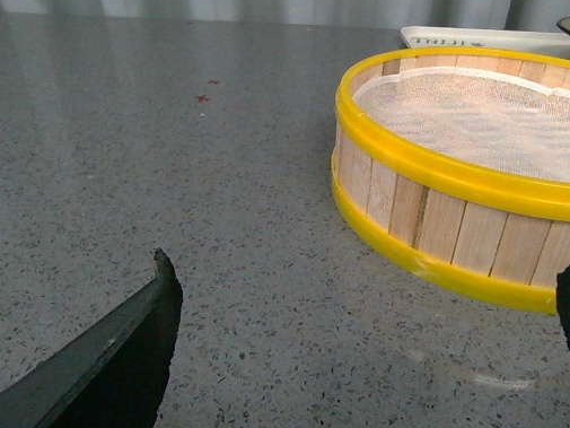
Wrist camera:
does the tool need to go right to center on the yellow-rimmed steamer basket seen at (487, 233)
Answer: yes
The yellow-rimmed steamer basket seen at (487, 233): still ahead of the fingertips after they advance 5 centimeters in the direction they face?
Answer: yes
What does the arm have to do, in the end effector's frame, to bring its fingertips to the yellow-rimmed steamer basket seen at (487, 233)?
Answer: 6.2 centimeters to the right, then 4.4 centimeters down, then 8.3 centimeters forward
